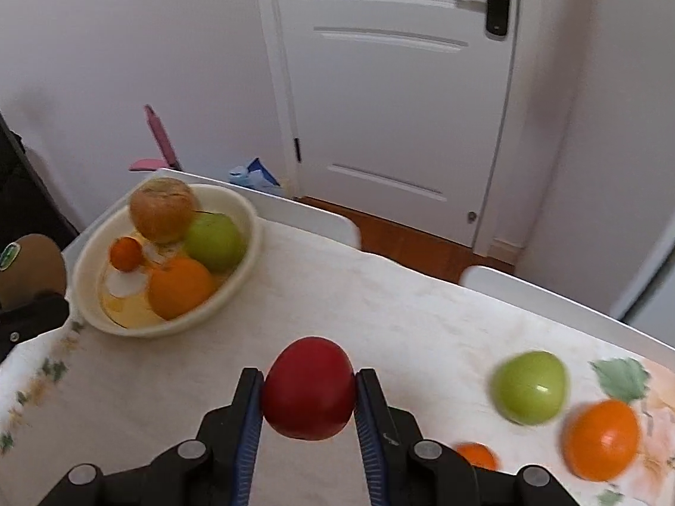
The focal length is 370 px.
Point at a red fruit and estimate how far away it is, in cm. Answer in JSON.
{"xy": [309, 393], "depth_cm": 10.6}
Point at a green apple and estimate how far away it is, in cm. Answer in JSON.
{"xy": [531, 386], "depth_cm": 19.8}
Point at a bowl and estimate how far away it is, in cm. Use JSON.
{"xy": [213, 197], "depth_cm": 38.5}
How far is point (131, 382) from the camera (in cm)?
27.8
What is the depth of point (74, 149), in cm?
68.2
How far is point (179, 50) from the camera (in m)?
0.803
